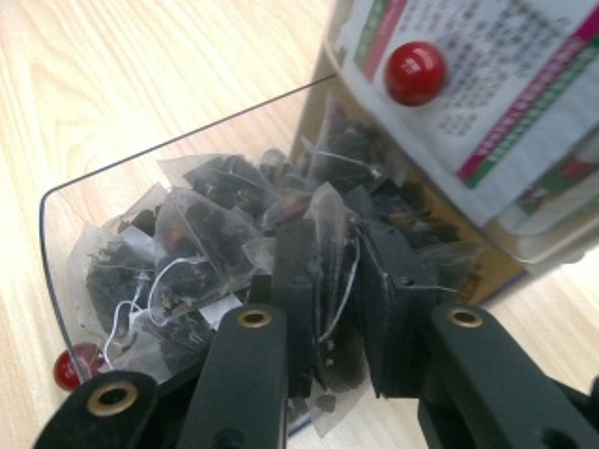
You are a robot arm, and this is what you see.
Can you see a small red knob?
Yes.
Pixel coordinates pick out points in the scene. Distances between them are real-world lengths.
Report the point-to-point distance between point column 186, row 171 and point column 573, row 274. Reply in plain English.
Best guess: 26.0 centimetres.
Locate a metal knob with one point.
No metal knob in view, so I can't say.
